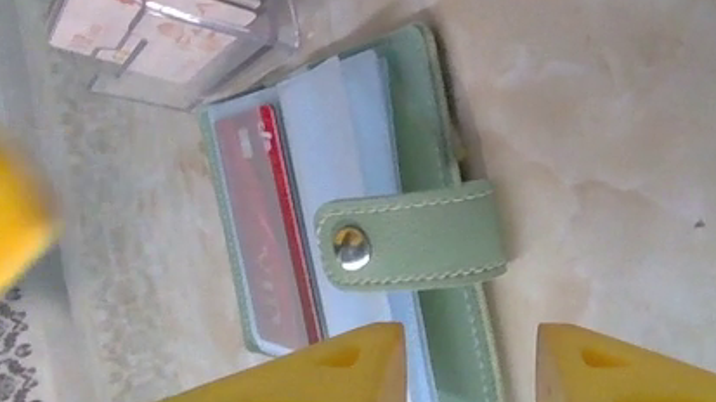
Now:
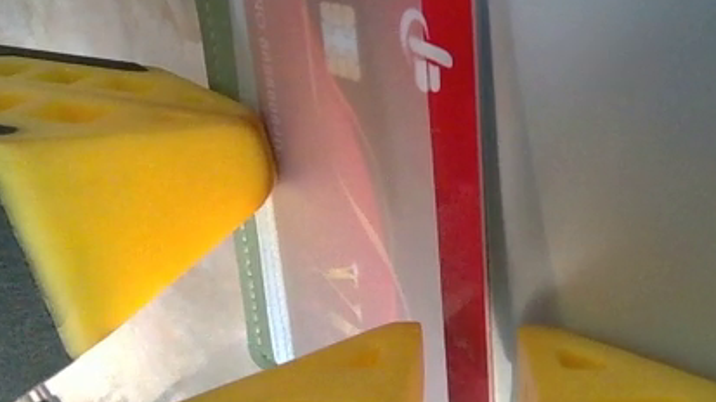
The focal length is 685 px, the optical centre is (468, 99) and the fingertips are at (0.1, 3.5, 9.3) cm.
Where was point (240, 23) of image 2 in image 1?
[222, 150]
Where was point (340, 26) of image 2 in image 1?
[244, 137]
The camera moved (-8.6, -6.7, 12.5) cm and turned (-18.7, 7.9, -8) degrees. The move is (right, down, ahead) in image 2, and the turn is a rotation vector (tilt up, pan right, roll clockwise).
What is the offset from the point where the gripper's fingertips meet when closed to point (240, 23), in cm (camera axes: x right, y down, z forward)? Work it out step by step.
Match in image 1: (222, 150)
Lens distortion: small
Without the rotation = (222, 150) rotated by (18.7, -7.9, 8) degrees = (107, -128)
Parallax in y = -128 - 23 = -151 px
Pixels from centre = -128 - 99 = -227 px
Depth = (focal length × move down - pixels from centre × move ahead) / parallax = (685 × (-6.7) - (-227) × 12.5) / (-151) = (-4589.5 - (-2837.5)) / (-151) = -1752 / (-151) = 11.6 cm
Right of the camera = (x - centre x) × depth / focal length = (240 - 468) × 11.6 / 685 = -3.9 cm
Down from the camera = (y - centre y) × depth / focal length = (23 - 99) × 11.6 / 685 = -1.3 cm
Offset = (right, down, depth) - fingertips = (-3.9, -1.3, 11.6) - (0.1, 3.5, 9.3) = (-4.0, -4.8, 2.3) cm
If I closed now, would that point be between the fingertips? no
